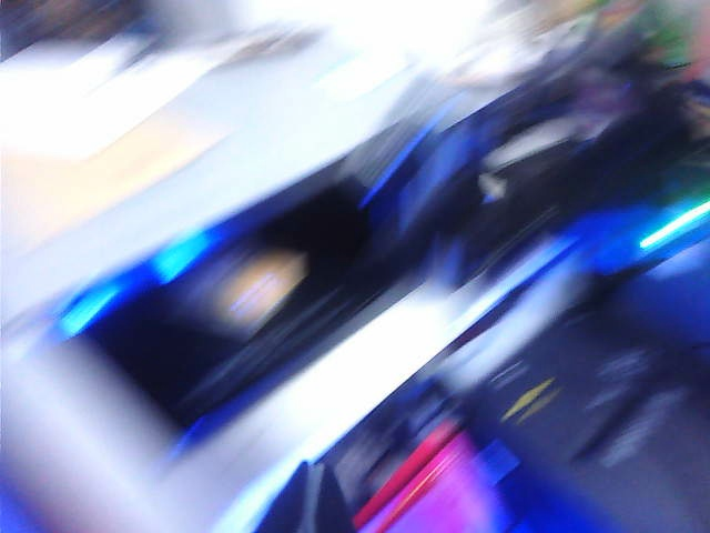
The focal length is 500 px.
- Camera-to-pixel column 6, row 386 range?
- 25.7 cm.
- What's the distance to pixel column 6, row 229 from the camera position?
- 33.7 cm.
- Checking: how far is pixel column 172, row 146 from my camera right now?
- 40.1 cm.
- Say the depth of pixel column 159, row 490.
- 22.0 cm.
- Where along the depth axis is pixel column 266, row 245, counting from the camera?
- 32.2 cm.
